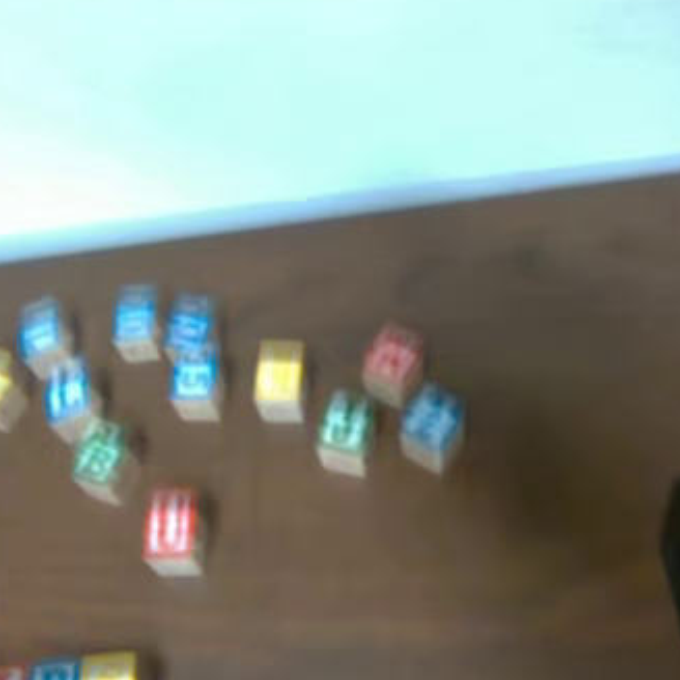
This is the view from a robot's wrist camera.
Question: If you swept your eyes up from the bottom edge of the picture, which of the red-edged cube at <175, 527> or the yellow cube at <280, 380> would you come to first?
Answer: the red-edged cube

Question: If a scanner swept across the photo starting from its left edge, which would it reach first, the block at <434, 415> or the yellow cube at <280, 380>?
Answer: the yellow cube

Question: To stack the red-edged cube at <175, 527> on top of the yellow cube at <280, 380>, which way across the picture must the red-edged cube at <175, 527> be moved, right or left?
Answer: right

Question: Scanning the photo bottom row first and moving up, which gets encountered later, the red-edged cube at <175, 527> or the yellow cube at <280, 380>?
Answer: the yellow cube

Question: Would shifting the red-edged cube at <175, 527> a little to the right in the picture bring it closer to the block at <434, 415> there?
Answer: yes

